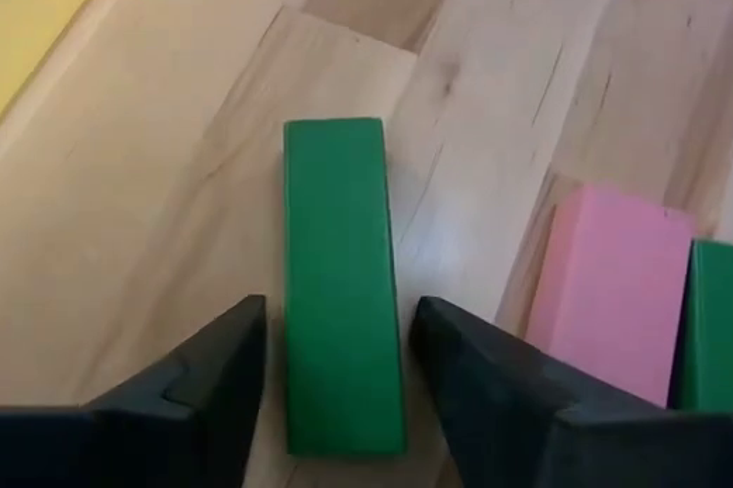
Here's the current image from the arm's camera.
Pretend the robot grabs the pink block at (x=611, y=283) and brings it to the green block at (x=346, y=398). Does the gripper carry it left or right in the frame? Left.
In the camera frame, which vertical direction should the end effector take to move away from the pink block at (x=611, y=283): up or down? Down.
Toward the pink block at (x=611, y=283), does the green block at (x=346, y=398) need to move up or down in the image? Up.
